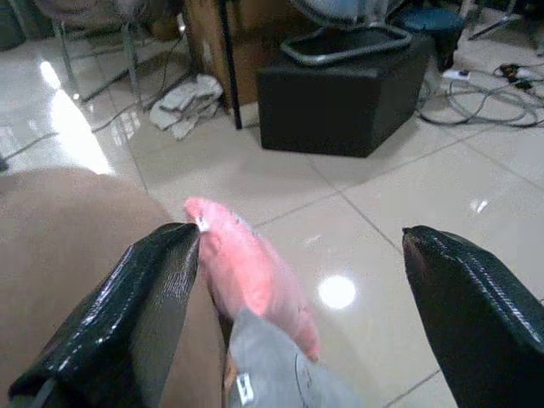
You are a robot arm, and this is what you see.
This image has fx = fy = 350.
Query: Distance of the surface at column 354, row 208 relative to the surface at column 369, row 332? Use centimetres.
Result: 36.5 cm
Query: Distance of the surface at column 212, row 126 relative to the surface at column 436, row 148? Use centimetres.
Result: 82.0 cm
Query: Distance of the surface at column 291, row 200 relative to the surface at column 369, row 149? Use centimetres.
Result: 32.4 cm
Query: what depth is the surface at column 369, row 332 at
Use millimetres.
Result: 756 mm
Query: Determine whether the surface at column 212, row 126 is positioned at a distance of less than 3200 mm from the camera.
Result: yep
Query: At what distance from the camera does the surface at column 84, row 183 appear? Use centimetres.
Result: 59.1 cm
